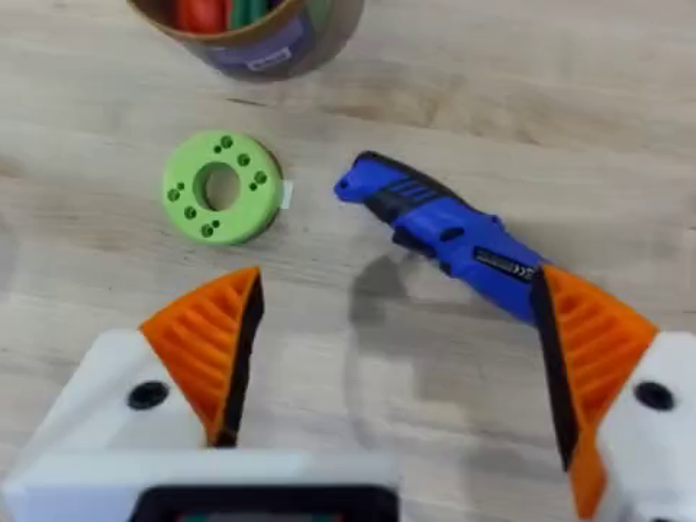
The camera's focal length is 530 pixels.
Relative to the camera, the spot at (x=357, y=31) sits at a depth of 418 millimetres.
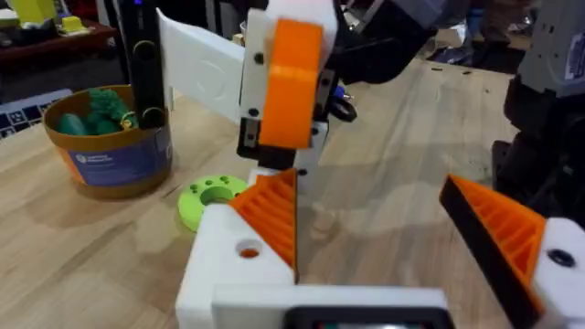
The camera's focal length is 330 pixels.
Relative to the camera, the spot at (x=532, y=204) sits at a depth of 391 millimetres.
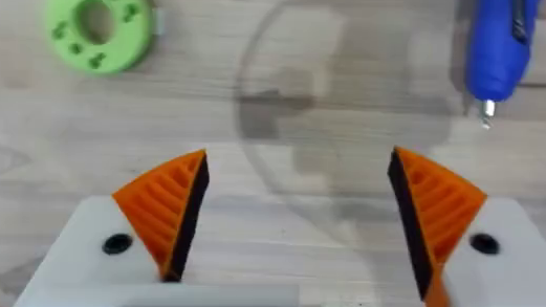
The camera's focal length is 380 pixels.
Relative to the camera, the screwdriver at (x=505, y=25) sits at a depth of 288 millimetres.
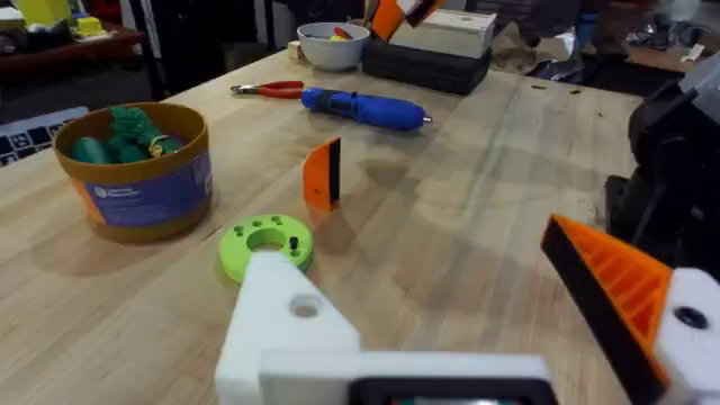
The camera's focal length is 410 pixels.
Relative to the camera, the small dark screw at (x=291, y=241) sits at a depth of 388 millimetres.
